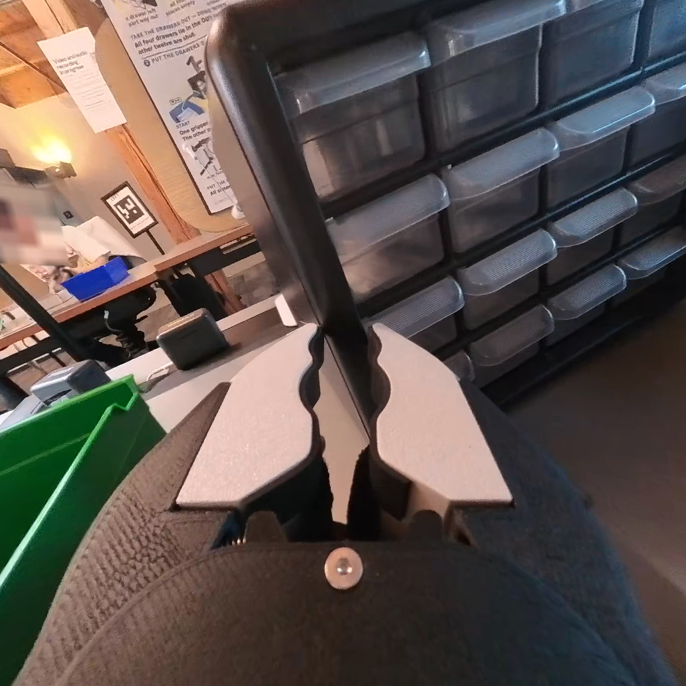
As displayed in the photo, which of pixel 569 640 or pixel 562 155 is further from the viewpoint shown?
pixel 562 155

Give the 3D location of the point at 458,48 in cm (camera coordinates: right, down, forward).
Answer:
(3.8, -9.6, 10.5)

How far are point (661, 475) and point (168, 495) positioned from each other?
208 mm

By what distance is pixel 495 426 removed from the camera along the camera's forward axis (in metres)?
0.078

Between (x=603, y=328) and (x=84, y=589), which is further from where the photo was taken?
(x=603, y=328)

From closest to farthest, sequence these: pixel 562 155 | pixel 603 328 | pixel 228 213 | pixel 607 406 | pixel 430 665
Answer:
1. pixel 430 665
2. pixel 562 155
3. pixel 607 406
4. pixel 603 328
5. pixel 228 213

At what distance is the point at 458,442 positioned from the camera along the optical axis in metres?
0.074

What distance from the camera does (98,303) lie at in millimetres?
1431

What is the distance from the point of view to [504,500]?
6.1cm

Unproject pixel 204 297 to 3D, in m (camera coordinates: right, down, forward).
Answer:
(-0.855, -0.270, 1.969)

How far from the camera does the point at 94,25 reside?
3424mm

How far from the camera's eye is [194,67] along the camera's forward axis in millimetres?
374

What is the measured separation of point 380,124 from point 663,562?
20.1cm

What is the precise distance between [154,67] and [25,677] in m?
0.506

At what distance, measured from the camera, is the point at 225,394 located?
9.0 centimetres

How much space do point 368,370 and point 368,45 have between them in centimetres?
11.2

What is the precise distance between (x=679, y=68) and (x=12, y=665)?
0.357 metres

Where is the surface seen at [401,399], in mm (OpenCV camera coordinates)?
(16, 16, 87)

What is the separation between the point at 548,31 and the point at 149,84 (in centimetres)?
41.9

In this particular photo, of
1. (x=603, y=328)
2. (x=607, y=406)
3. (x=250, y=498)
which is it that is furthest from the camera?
(x=603, y=328)

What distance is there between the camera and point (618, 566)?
51mm

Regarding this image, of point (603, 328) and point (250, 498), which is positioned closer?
point (250, 498)

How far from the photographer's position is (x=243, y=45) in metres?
0.085
